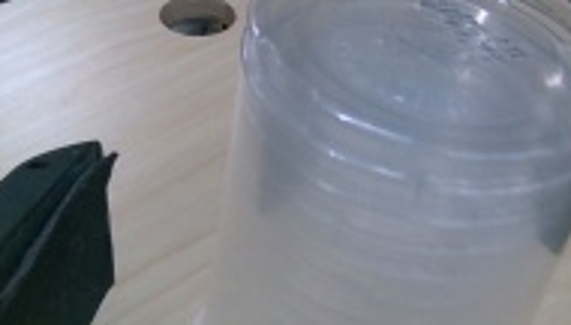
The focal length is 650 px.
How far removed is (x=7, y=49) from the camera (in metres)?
0.373

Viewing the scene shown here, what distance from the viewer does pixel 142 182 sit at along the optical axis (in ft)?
1.026

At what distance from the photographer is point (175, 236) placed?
291mm

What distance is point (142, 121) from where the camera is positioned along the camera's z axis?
13.47 inches

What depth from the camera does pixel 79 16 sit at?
0.405 metres

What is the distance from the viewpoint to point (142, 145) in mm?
329

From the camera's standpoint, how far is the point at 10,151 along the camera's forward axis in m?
0.318
